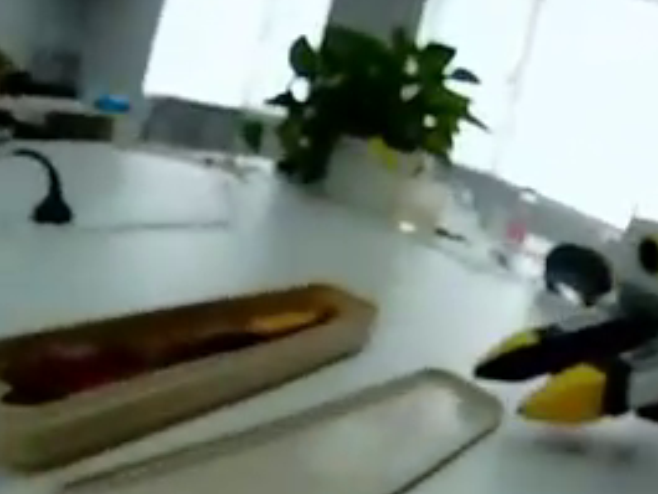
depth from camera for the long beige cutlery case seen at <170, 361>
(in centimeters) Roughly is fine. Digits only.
20

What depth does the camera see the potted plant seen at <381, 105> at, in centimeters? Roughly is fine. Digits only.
94

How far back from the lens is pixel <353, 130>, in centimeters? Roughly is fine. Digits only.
96

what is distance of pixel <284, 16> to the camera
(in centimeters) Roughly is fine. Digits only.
321

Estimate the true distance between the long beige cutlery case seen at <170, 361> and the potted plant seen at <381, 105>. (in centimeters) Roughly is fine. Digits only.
81

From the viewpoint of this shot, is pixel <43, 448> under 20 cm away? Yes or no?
Yes

